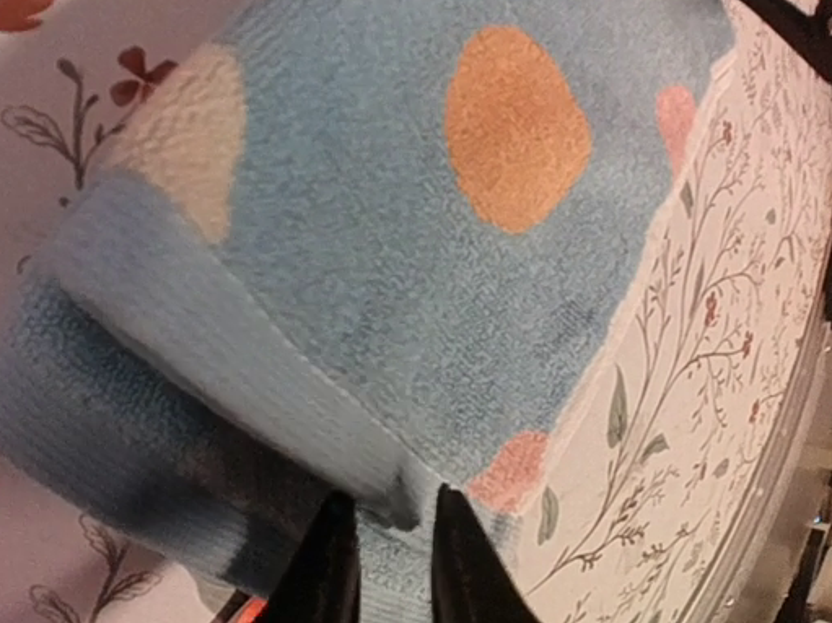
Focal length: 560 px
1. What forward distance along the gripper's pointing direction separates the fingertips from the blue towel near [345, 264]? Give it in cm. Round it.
about 2 cm
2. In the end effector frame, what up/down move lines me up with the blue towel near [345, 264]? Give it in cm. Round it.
4 cm up
